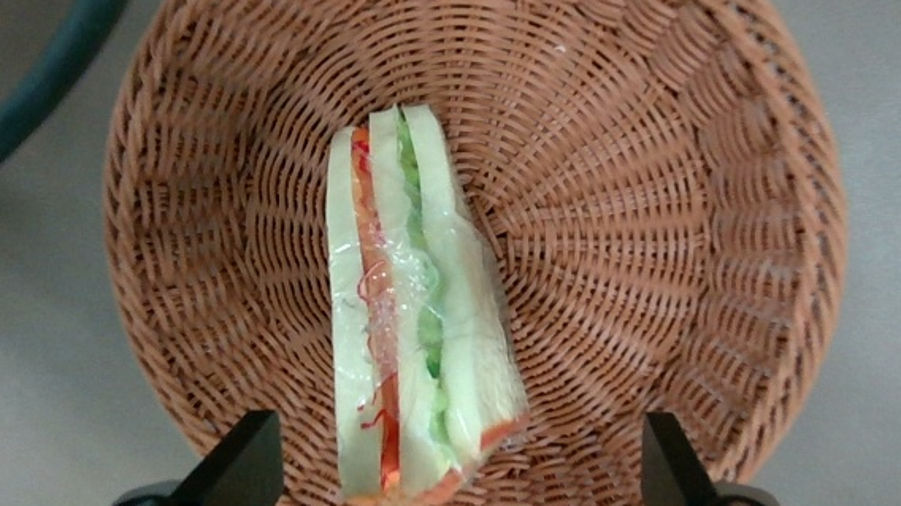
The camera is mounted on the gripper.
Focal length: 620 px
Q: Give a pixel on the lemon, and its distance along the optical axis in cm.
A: Not in view
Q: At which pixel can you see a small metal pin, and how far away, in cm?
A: Small metal pin not found
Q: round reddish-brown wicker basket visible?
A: Yes
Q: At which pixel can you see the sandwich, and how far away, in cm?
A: (416,313), 20.0 cm
